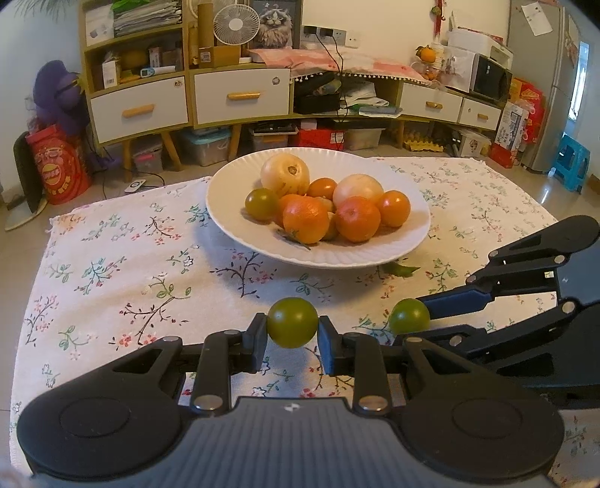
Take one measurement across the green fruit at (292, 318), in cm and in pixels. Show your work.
Real size ≈ 2.8 cm
Endpoints: (292, 297), (292, 348)
Size in the image = 348 − 297 = 51 px
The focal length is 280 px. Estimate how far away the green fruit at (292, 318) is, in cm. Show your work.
Distance from the camera = focal length × real size ÷ size in the image = 280 × 2.8 ÷ 51 = 15.4 cm
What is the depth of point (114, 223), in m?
0.264
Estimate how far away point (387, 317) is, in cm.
20.2
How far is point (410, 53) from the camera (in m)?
1.163
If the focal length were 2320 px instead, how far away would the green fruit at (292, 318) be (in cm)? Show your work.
Distance from the camera = focal length × real size ÷ size in the image = 2320 × 2.8 ÷ 51 = 127.4 cm
